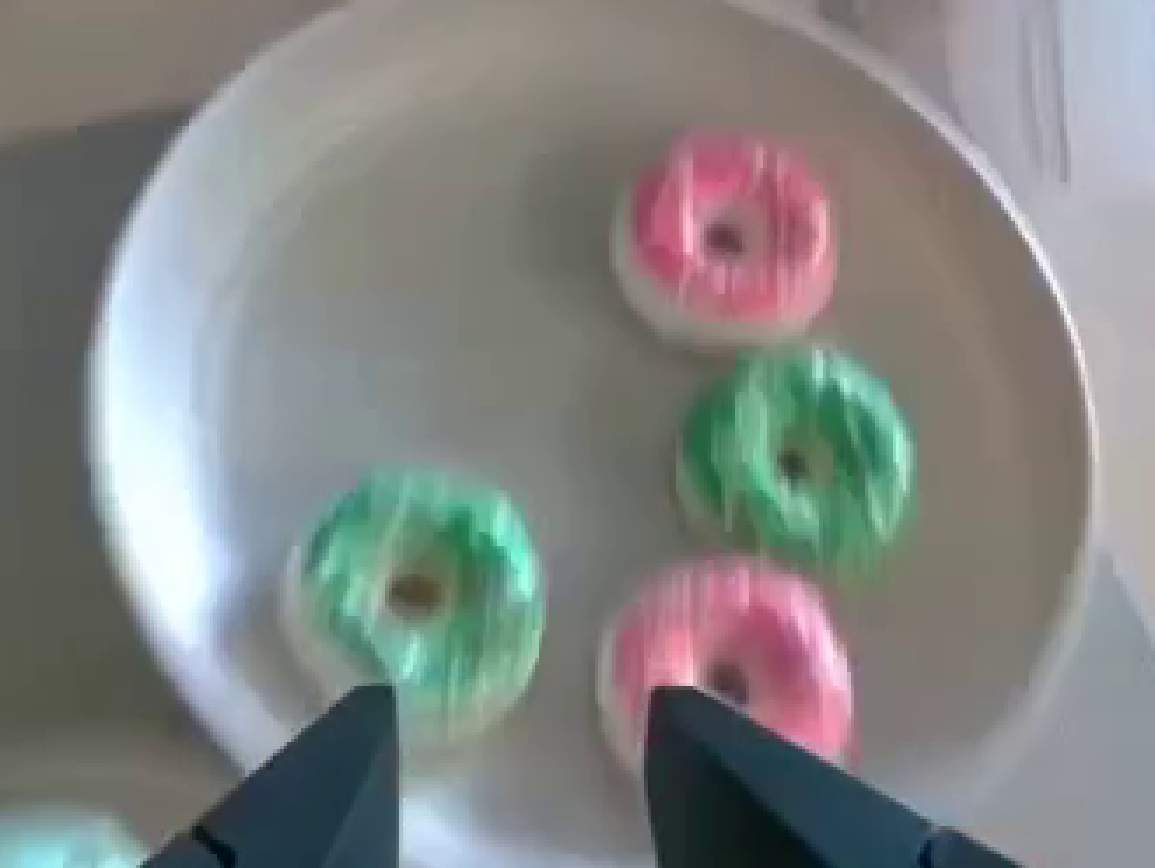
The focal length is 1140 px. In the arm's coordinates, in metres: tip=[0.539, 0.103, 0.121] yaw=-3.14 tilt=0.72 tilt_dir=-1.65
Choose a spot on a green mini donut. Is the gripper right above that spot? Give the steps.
Green mini donut: pixel (799, 460)
Going straight down, the gripper lands at: (460, 828)
Error right in the image ~ 0.064 m
Error up in the image ~ 0.069 m
Image right, in the arm's axes = (cos(yaw), sin(yaw)) = (cos(-3.14), sin(-3.14)) = (-1.000, -0.002)
Image up, in the arm's axes = (-sin(yaw), cos(yaw)) = (0.002, -1.000)
Move = error right * image right + error up * image up = 0.064 * (-1.000, -0.002) + 0.069 * (0.002, -1.000) = (-0.064, -0.069) m
Target = tip + move = (0.539, 0.103) + (-0.064, -0.069) = (0.475, 0.034) m
Distance to move = sqrt((-0.064)**2 + (-0.069)**2) = 0.094 m
Lined up (within 0.02 m)? 0.094 >= 0.02, so no
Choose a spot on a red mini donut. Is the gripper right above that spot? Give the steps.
Red mini donut: pixel (729, 211)
Going straight down, the gripper lands at: (460, 828)
Error right in the image ~ 0.054 m
Error up in the image ~ 0.122 m
Image right, in the arm's axes = (cos(yaw), sin(yaw)) = (cos(-3.14), sin(-3.14)) = (-1.000, -0.002)
Image up, in the arm's axes = (-sin(yaw), cos(yaw)) = (0.002, -1.000)
Move = error right * image right + error up * image up = 0.054 * (-1.000, -0.002) + 0.122 * (0.002, -1.000) = (-0.054, -0.122) m
Target = tip + move = (0.539, 0.103) + (-0.054, -0.122) = (0.485, -0.019) m
Distance to move = sqrt((-0.054)**2 + (-0.122)**2) = 0.133 m
Lined up (within 0.02 m)? 0.133 >= 0.02, so no
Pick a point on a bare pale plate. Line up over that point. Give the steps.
Bare pale plate: pixel (362, 302)
Going straight down, the gripper lands at: (460, 828)
Error right in the image ~ -0.019 m
Error up in the image ~ 0.101 m
Image right, in the arm's axes = (cos(yaw), sin(yaw)) = (cos(-3.14), sin(-3.14)) = (-1.000, -0.002)
Image up, in the arm's axes = (-sin(yaw), cos(yaw)) = (0.002, -1.000)
Move = error right * image right + error up * image up = -0.019 * (-1.000, -0.002) + 0.101 * (0.002, -1.000) = (0.019, -0.101) m
Target = tip + move = (0.539, 0.103) + (0.019, -0.101) = (0.558, 0.002) m
Distance to move = sqrt(0.019**2 + (-0.101)**2) = 0.103 m
Lined up before the move (within 0.02 m)? 0.103 >= 0.02, so no
